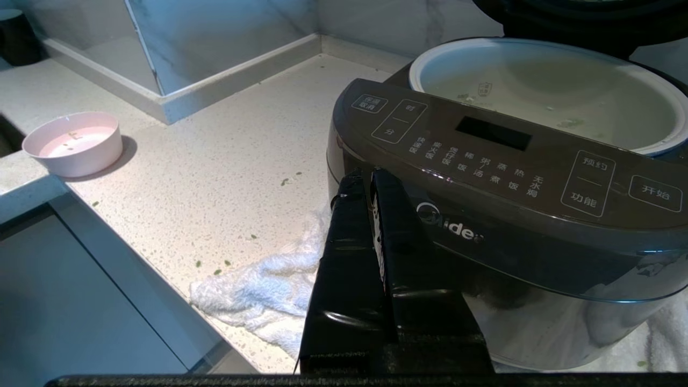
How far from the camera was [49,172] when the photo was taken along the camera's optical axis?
0.50m

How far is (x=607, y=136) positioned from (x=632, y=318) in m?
0.27

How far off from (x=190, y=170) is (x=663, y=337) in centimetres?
56.0

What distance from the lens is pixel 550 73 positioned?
40.2 cm

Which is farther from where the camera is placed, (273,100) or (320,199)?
(273,100)

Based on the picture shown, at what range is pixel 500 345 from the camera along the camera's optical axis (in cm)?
22.7

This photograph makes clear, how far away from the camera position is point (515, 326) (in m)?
0.21

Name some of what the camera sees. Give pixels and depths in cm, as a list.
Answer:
- dark brown boxy rice cooker (510, 177): 18.3 cm

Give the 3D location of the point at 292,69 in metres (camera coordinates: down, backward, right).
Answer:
(-0.280, -0.758, -0.115)

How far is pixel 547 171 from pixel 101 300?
0.79m

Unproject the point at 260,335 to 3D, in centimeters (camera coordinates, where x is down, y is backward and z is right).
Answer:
(12.8, -32.3, -7.8)

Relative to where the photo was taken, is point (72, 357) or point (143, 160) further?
point (72, 357)

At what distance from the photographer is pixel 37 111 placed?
633 millimetres

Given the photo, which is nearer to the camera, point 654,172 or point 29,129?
point 654,172

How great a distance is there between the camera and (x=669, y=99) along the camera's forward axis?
0.968ft

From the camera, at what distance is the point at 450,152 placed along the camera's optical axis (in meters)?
0.20

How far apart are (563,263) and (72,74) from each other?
953 millimetres

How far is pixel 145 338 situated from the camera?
81.1cm
